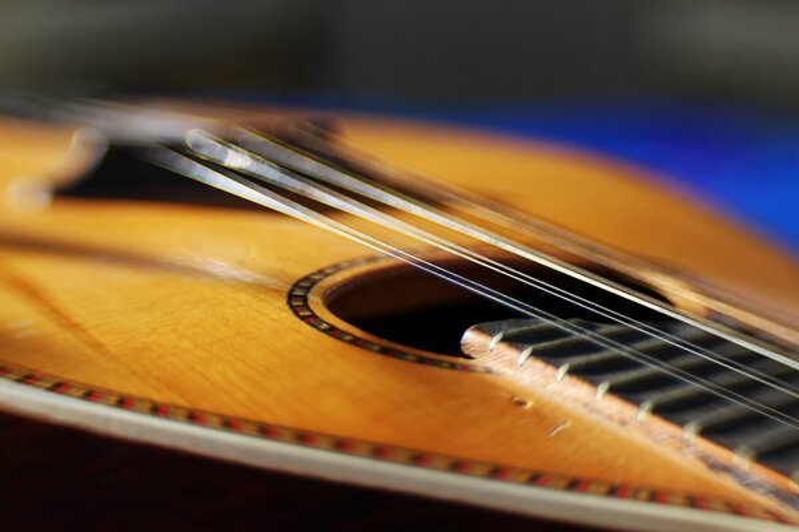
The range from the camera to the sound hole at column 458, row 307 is 26.6 cm.
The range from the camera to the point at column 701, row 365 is 21.3 cm.
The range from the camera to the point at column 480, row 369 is 21.2 cm.
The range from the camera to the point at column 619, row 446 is 19.5 cm.
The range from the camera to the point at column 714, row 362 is 21.5 cm.
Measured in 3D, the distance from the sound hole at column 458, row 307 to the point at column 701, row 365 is 6.3 cm.
